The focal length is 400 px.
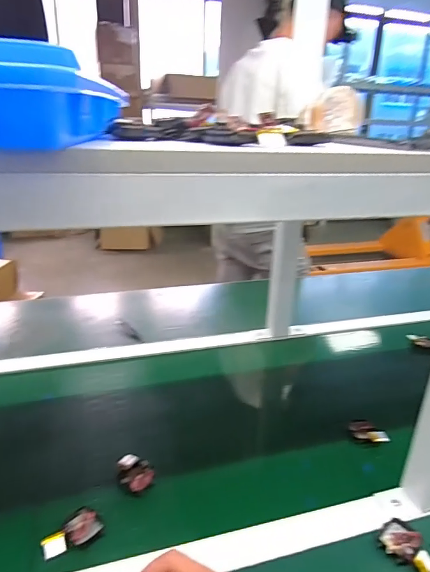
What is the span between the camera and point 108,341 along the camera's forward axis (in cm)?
211.7

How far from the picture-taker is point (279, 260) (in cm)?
81.0

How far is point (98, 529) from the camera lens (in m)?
0.45

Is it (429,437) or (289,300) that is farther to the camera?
(289,300)

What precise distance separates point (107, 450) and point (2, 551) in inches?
6.79

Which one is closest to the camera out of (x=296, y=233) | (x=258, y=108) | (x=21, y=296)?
(x=296, y=233)

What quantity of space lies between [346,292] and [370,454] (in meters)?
0.80

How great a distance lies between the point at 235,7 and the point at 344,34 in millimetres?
1438

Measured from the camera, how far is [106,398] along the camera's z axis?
0.71 m

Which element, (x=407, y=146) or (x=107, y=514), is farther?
(x=107, y=514)

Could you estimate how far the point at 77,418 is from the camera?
65.9cm

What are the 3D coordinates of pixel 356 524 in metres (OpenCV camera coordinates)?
(0.164, 0.275, 0.464)

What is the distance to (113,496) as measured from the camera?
49.9 cm

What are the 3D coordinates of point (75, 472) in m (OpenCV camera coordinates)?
(-0.188, 0.252, 0.543)

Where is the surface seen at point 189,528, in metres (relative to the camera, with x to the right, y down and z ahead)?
(-0.030, 0.287, 0.477)

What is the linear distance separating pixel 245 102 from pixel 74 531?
1161 mm

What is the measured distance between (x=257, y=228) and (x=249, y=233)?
3.1cm

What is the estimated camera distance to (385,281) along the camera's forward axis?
1180 mm

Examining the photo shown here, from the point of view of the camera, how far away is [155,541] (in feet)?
1.51

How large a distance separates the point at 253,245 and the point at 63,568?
970 mm

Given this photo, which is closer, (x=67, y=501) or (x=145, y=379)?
(x=67, y=501)

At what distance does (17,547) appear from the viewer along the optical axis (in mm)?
439

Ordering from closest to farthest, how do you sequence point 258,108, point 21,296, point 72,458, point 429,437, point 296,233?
point 429,437 → point 72,458 → point 296,233 → point 258,108 → point 21,296
